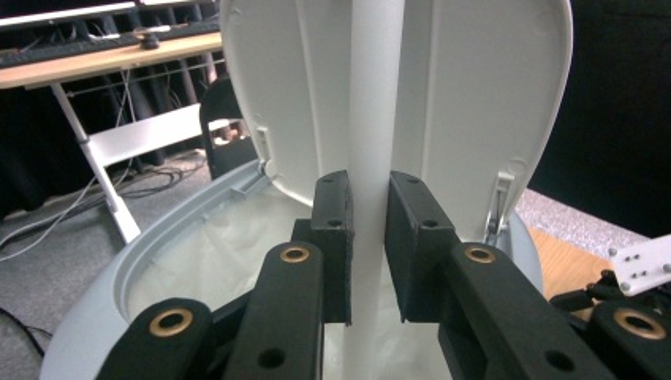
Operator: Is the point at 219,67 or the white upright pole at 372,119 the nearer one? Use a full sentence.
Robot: Looking at the point at 219,67 and the white upright pole at 372,119, the camera sits closer to the white upright pole at 372,119.
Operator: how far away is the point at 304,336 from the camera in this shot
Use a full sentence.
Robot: Seen from the camera, the point at 304,336 lies at a depth of 52mm.
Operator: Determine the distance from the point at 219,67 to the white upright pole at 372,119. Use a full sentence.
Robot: From the point at 219,67 to the white upright pole at 372,119 it is 2011mm.
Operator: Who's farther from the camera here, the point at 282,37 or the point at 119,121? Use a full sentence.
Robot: For the point at 282,37 versus the point at 119,121, the deeper object is the point at 119,121.
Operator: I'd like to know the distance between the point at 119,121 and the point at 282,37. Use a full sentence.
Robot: From the point at 119,121 to the point at 282,37 it is 1839mm.
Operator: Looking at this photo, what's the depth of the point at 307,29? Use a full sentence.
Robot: The point at 307,29 is at a depth of 166mm.
